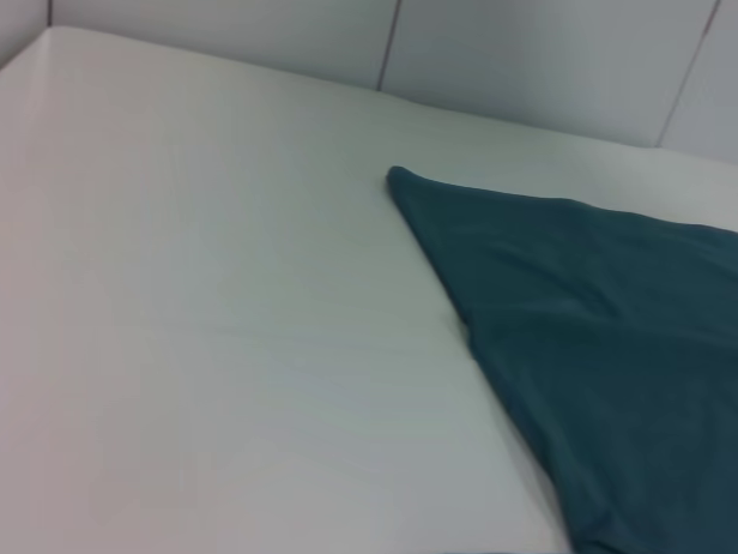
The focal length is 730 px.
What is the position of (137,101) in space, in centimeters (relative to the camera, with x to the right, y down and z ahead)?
(-21.0, -15.9, 66.6)

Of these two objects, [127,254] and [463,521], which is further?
[127,254]

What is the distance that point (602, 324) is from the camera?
469 millimetres

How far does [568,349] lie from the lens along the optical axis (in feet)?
1.426

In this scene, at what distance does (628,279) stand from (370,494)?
0.345 metres

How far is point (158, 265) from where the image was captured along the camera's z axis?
0.417m

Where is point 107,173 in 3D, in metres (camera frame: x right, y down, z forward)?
(-0.183, -0.073, 0.514)

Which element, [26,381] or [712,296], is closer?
[26,381]

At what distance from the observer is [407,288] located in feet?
1.534

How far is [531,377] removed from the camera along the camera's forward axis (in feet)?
1.316

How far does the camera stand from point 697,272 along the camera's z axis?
0.612 m

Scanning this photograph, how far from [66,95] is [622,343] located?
494 millimetres

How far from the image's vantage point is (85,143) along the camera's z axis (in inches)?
21.72

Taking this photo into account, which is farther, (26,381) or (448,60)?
(448,60)

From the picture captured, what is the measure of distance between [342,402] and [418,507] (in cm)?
6.8

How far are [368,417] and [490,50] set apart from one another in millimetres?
694

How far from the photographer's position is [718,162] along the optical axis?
40.34 inches

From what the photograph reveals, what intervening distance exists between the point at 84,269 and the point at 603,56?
763 millimetres

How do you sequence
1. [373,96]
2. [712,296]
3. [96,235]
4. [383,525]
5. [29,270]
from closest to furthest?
1. [383,525]
2. [29,270]
3. [96,235]
4. [712,296]
5. [373,96]

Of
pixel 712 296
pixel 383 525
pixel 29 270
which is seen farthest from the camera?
pixel 712 296

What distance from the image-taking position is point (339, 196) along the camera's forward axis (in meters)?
0.583

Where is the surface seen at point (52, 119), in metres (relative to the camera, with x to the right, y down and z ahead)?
(-0.249, -0.124, 0.577)

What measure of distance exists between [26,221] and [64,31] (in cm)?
46.5
